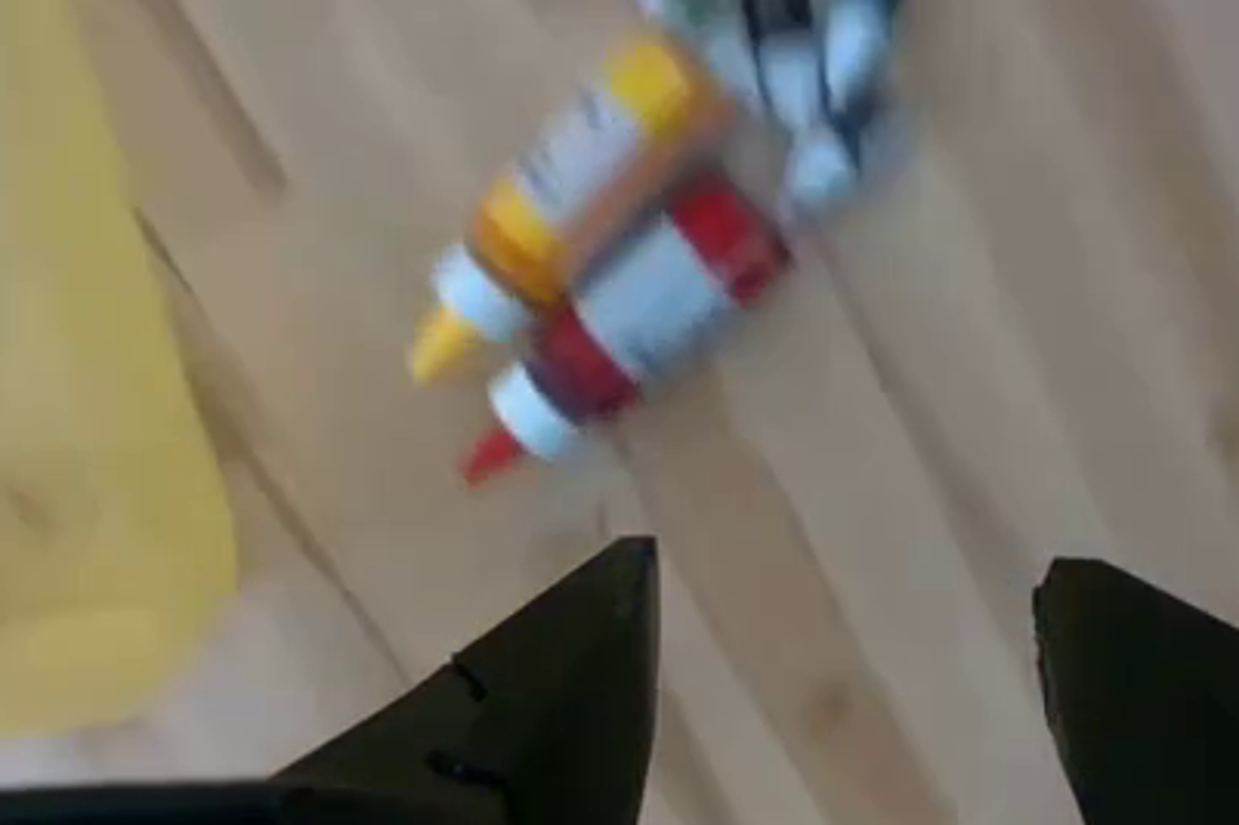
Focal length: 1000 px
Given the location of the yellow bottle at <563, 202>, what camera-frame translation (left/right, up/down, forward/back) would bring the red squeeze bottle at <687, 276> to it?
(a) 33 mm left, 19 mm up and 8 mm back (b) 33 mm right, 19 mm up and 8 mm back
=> a
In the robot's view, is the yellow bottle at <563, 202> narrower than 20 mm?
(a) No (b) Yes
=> a
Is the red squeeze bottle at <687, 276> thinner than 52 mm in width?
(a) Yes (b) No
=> a
